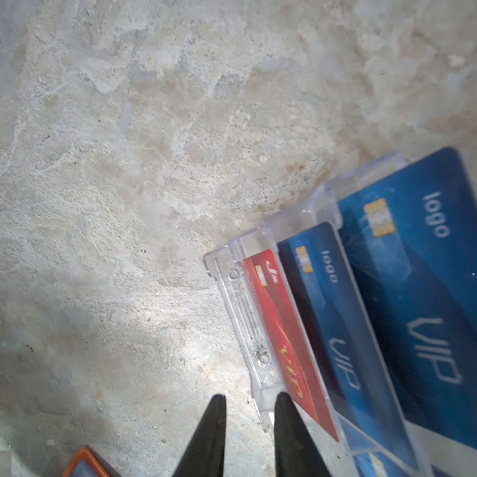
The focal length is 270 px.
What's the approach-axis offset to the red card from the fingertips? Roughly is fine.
6 centimetres.
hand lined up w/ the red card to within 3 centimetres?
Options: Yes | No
Yes
